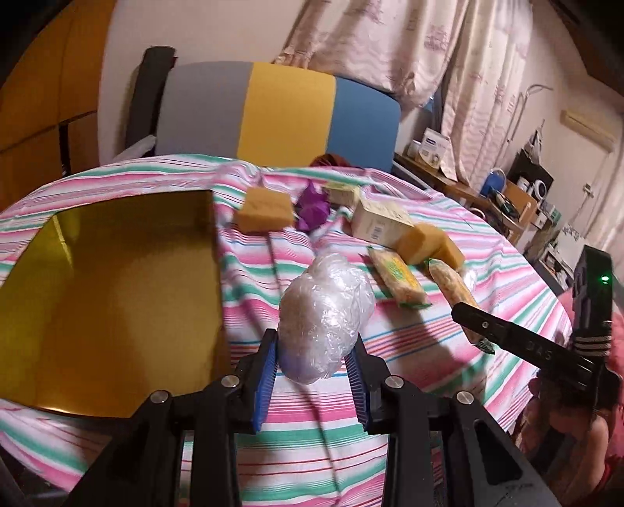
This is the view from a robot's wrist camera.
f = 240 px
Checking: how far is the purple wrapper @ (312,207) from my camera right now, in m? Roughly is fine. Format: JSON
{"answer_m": 0.34}
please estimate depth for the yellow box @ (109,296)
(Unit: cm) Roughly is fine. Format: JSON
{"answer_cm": 18}
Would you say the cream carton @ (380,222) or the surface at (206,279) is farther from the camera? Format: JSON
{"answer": "cream carton @ (380,222)"}
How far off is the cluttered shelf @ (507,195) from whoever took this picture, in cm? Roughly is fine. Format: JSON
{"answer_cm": 164}
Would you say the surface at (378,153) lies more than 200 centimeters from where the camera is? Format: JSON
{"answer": false}
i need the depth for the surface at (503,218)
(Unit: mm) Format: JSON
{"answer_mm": 1391}
